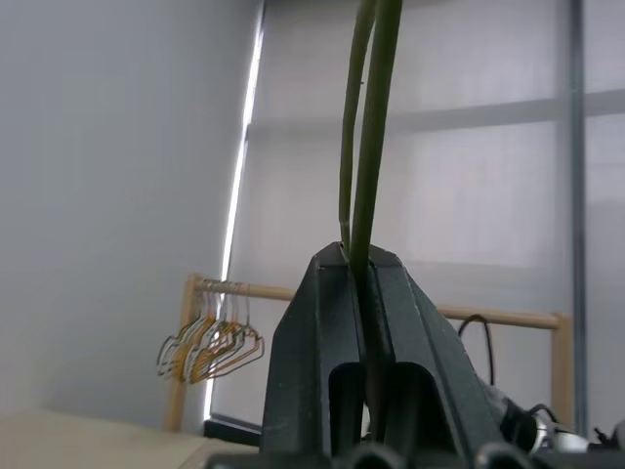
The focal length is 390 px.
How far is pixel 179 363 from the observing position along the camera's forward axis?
29.13 inches

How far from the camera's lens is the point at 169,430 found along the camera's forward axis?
811mm

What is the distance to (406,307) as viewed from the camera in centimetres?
6.9

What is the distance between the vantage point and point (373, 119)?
0.067 m

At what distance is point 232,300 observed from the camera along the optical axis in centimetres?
89.0

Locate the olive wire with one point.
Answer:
(367, 127)

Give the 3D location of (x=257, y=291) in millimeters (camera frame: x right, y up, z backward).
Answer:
(-123, -128, -871)

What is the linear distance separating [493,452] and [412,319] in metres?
0.023

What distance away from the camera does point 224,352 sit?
32.66 inches

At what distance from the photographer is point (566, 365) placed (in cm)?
73.6

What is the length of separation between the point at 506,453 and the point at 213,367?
801 millimetres

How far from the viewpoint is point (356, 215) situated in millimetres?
77

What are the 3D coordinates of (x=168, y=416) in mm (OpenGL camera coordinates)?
(-308, -392, -821)
